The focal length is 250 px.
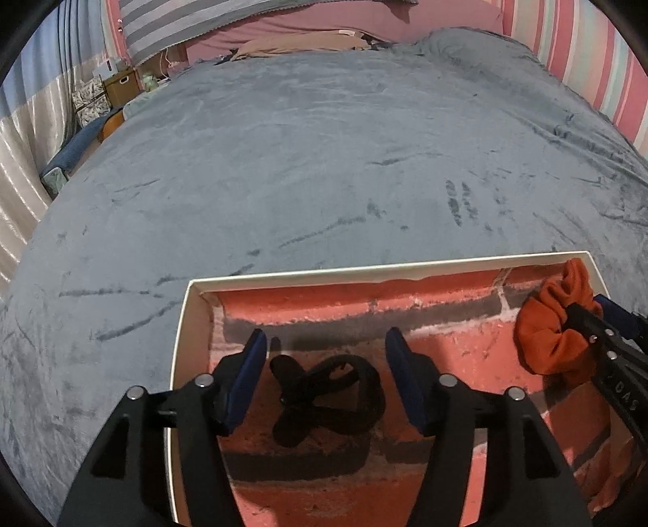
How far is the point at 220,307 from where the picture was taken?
15.0 centimetres

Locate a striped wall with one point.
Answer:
(587, 61)

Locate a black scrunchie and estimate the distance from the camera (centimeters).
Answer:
[328,399], 11.4 centimeters

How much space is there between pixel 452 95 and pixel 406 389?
0.622 meters

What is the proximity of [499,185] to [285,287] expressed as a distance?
266mm

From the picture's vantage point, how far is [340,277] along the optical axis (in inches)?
5.29

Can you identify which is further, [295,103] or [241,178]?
[295,103]

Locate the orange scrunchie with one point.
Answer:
[555, 324]

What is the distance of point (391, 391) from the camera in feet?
0.405

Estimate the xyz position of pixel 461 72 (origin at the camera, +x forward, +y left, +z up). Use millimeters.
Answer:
(612, -507, 719)

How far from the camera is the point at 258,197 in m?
0.221

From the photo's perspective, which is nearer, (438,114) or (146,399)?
(146,399)

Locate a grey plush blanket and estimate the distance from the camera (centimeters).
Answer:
[324,161], 24.7 centimeters

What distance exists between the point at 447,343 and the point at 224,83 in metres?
0.762

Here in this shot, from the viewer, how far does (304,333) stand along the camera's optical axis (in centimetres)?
14.5

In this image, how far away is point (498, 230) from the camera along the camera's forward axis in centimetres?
18.9

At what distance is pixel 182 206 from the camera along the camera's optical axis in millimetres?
221

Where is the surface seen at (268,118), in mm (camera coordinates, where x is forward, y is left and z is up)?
(329, 86, 227)

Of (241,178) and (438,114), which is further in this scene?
(438,114)

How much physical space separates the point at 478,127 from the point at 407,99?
14.1 centimetres

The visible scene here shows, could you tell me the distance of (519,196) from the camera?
0.726 ft

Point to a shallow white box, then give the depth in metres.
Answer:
(364, 269), 0.132 metres
